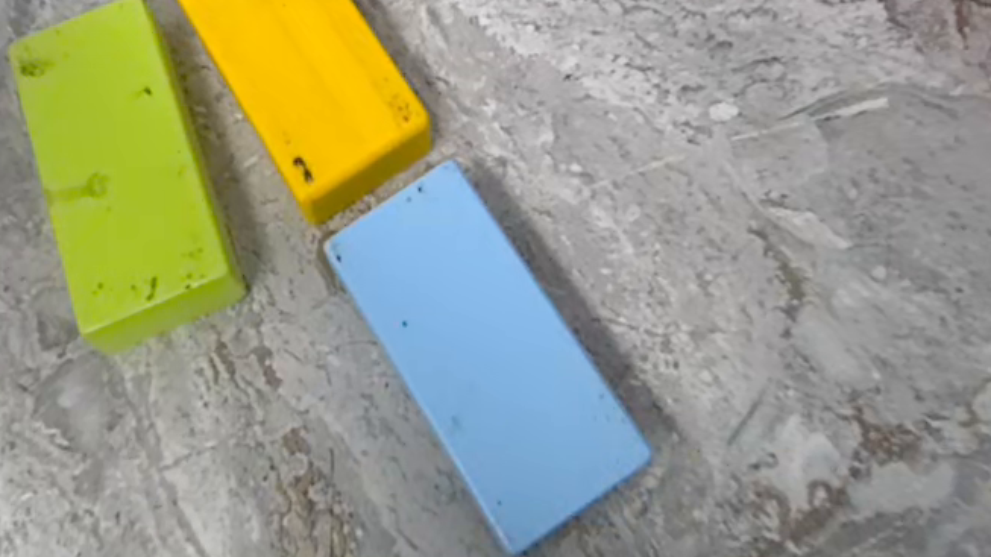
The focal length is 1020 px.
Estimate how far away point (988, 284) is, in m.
0.18
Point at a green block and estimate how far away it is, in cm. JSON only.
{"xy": [140, 236], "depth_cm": 18.8}
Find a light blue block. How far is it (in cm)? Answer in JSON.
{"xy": [524, 413], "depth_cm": 17.1}
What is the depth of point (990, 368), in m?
0.18
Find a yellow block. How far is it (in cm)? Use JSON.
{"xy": [333, 110], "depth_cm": 19.4}
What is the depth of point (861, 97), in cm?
19.8
